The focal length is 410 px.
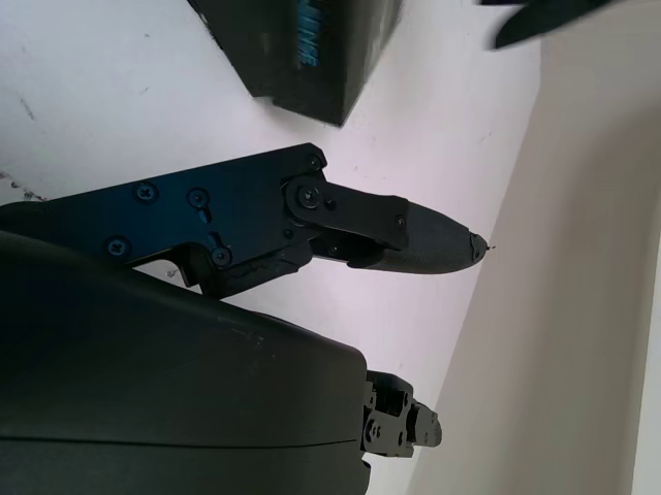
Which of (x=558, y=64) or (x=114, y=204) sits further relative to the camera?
(x=558, y=64)

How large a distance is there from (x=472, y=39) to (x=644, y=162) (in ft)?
2.535

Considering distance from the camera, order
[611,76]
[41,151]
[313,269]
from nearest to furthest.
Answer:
1. [41,151]
2. [313,269]
3. [611,76]

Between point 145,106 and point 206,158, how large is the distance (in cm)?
3.8

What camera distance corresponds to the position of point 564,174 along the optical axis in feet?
3.220

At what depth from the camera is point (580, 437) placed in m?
0.763

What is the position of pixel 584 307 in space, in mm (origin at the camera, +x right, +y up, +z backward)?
(531, -129, -873)

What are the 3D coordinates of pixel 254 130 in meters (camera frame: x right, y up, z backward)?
(-0.047, 0.066, -0.228)

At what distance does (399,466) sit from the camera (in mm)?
583

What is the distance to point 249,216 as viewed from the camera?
7.9cm

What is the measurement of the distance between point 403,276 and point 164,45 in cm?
33.8

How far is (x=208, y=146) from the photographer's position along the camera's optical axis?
0.204 metres

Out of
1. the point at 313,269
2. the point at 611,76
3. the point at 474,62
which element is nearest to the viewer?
the point at 313,269

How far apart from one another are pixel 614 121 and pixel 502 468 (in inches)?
34.72

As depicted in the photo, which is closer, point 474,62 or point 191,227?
point 191,227

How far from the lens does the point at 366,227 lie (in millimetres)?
92

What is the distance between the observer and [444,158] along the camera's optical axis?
0.484 meters

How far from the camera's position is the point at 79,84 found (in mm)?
152

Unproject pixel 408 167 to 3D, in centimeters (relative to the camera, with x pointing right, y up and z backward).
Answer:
(6.8, 8.0, -40.1)

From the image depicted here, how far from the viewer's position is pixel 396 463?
565 mm

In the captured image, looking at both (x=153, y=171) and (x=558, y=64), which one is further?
(x=558, y=64)

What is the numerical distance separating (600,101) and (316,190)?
122.8 centimetres

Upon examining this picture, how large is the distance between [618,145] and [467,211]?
687 mm
